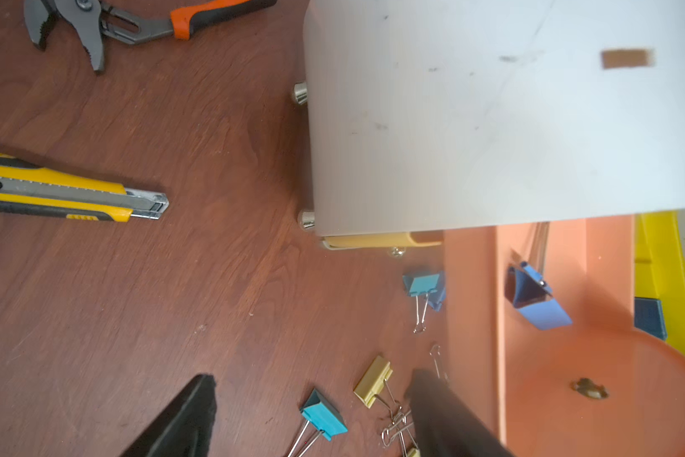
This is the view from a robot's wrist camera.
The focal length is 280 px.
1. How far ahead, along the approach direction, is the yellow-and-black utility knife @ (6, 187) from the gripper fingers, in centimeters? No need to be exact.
Around 11 cm.
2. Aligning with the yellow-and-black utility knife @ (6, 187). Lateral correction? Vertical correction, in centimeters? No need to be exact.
Left 21 cm, up 2 cm.
